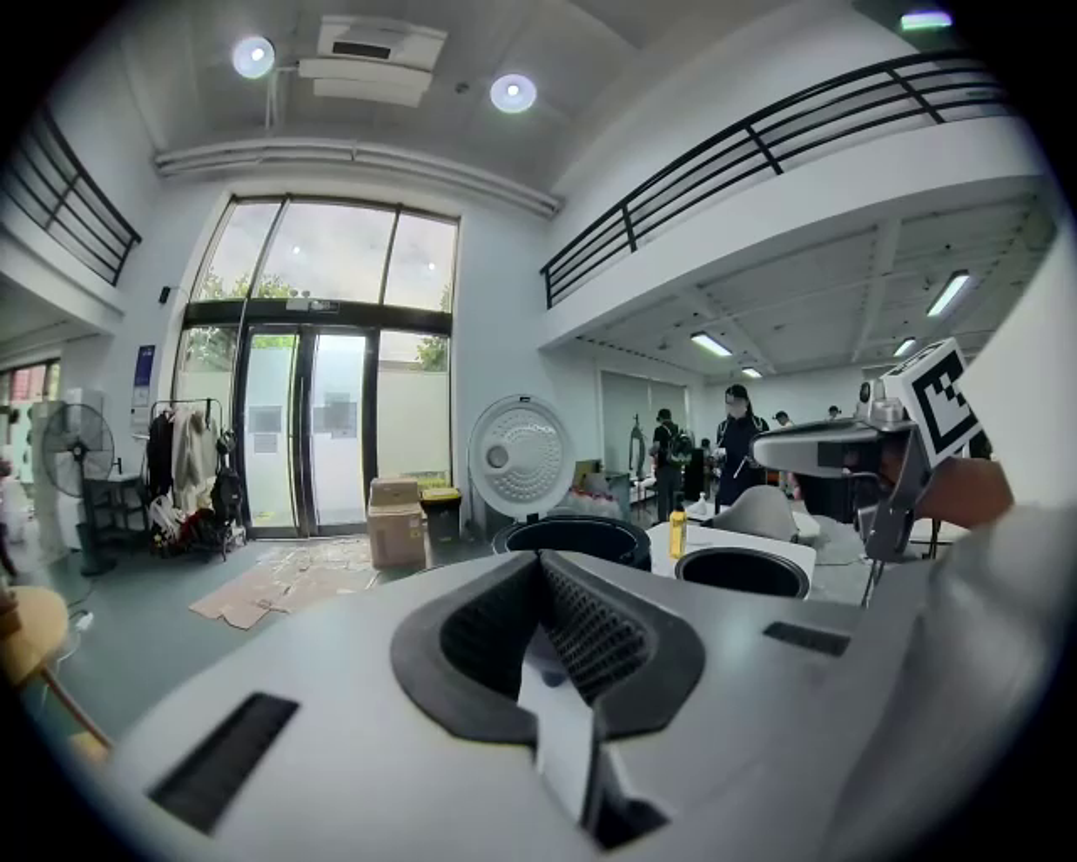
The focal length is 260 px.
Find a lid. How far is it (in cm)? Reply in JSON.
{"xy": [519, 455], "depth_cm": 59.3}
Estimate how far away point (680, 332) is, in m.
3.969
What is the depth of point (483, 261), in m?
3.848
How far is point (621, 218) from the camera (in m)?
2.743
